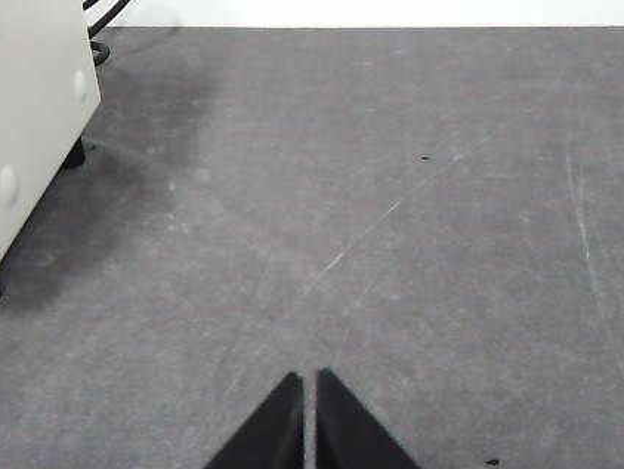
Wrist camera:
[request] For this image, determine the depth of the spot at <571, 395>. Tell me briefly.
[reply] The spot at <571, 395> is at a depth of 27.6 centimeters.
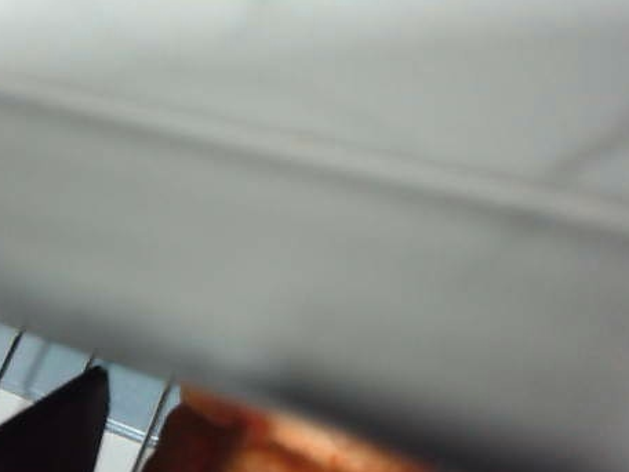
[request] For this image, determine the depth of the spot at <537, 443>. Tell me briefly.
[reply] The spot at <537, 443> is at a depth of 9.1 centimeters.
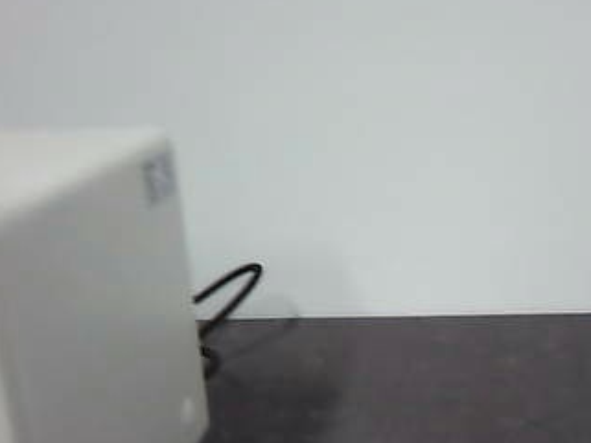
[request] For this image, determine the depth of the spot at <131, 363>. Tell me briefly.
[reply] The spot at <131, 363> is at a depth of 37.9 centimeters.
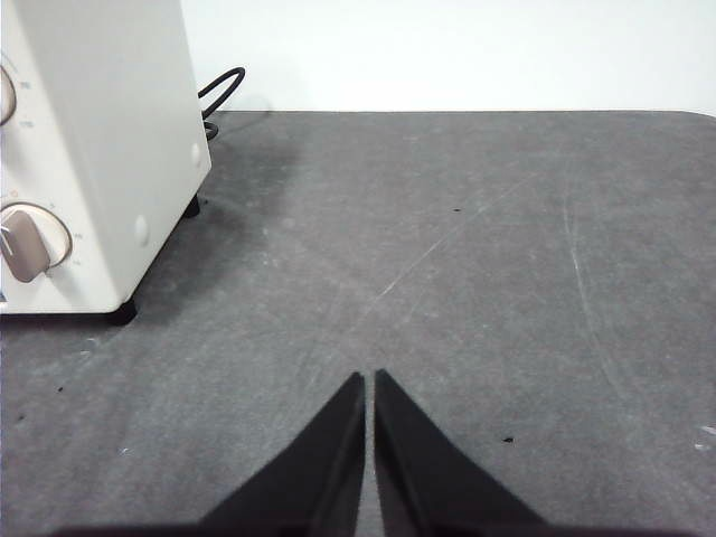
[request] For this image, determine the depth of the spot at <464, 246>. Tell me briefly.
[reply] The spot at <464, 246> is at a depth of 39.7 centimeters.
